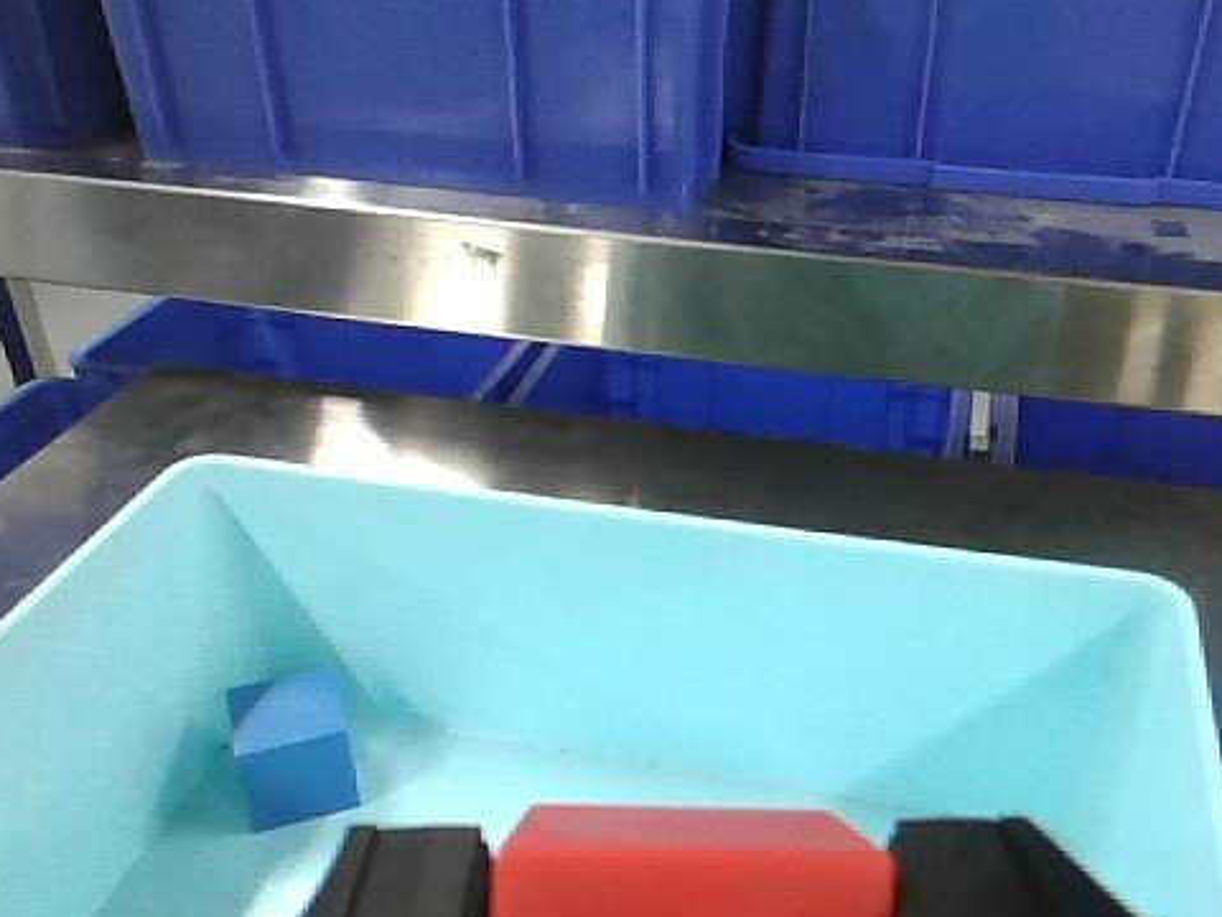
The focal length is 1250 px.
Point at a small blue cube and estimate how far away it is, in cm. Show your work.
Location: (288, 722)
Endpoints: (278, 679), (311, 816)
Size in the image = sqrt((311 - 278)**2 + (816 - 679)**2) = 141 px
Actual size ~ 4.6 cm
Distance from the camera = focal length * actual size / size in the image = 1250 * 4.6 / 141 = 40.8 cm
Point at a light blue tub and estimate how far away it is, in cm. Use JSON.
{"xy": [80, 900], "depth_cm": 37.5}
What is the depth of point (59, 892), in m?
0.366
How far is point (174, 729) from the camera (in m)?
0.411
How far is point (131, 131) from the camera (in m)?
0.750
